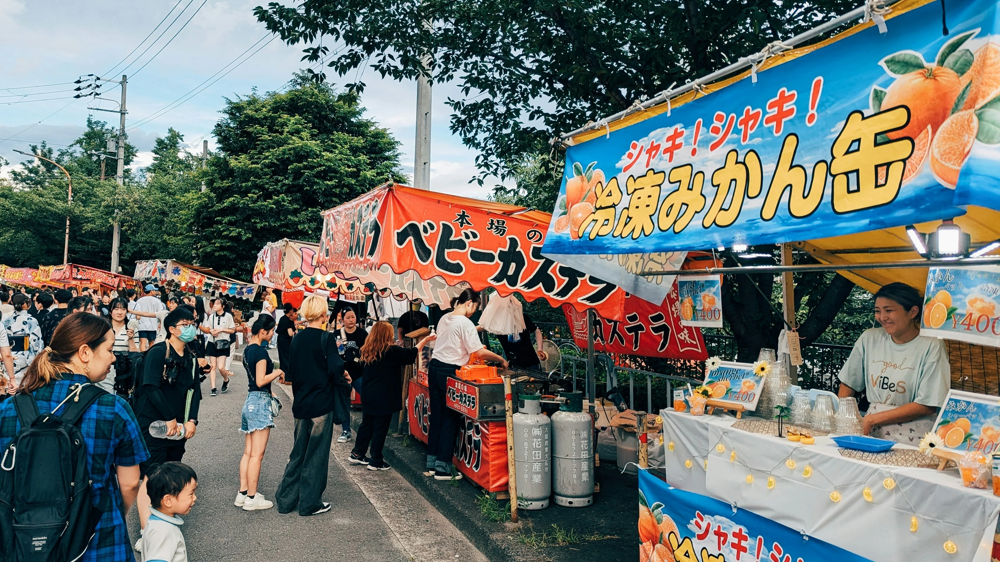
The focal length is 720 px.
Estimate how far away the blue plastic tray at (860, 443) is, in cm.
321.9
